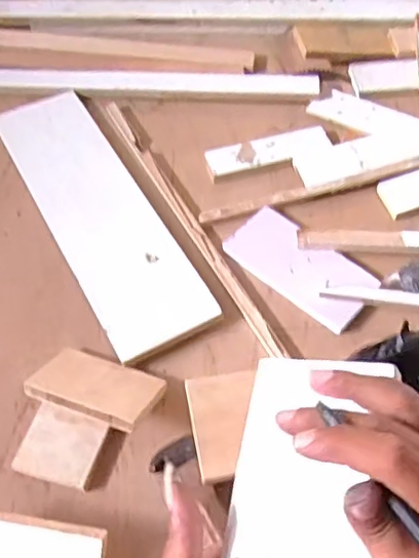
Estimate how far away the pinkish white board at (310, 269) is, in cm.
90.1
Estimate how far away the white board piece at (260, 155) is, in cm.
103.2
